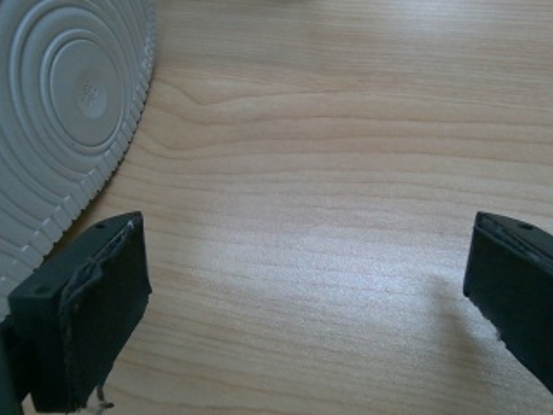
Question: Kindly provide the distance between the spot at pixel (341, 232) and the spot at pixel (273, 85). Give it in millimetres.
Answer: 74mm

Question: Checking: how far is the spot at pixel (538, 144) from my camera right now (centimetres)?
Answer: 13.2cm

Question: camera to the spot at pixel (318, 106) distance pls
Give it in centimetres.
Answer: 15.4cm

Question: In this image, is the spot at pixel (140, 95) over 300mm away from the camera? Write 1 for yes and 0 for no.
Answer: 0

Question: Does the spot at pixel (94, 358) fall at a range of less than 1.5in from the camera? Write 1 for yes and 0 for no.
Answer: 0

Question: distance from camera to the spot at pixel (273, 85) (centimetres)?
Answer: 16.2cm

